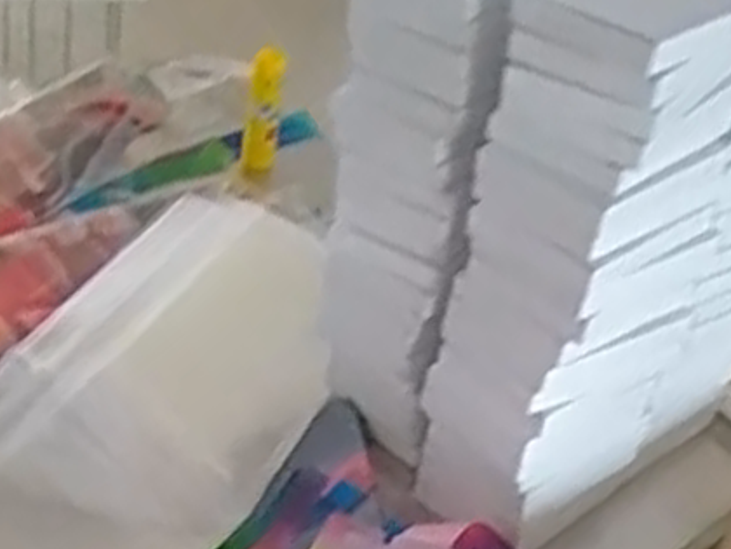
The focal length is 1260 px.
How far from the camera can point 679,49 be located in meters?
0.632

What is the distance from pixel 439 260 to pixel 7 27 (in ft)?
3.818

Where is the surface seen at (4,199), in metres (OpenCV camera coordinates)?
(-0.295, -0.062, 1.016)

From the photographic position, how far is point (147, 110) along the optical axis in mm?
1227

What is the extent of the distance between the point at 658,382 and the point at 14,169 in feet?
1.819

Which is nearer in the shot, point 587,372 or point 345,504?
point 587,372

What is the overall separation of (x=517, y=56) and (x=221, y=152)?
0.583 meters

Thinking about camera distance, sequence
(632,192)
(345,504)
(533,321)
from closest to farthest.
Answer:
(632,192), (533,321), (345,504)

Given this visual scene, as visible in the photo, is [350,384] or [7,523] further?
[350,384]

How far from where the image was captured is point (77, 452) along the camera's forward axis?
79.9 centimetres

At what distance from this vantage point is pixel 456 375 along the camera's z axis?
80.4 cm

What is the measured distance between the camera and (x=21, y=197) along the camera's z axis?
1.028 metres

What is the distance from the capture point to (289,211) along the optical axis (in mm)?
1122

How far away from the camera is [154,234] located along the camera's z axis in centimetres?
99.0

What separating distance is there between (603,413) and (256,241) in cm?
34.8

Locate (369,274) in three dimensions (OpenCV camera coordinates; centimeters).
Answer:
(0.3, 0.0, 82.2)

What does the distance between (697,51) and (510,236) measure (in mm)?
152

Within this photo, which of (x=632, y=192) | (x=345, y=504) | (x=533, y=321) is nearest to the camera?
(x=632, y=192)

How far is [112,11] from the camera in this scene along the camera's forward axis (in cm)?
177.7

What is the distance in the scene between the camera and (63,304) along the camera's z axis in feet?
2.935

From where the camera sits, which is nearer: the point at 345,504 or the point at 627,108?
the point at 627,108

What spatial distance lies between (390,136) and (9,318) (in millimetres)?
297

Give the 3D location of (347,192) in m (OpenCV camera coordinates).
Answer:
(-0.012, -0.052, 0.813)
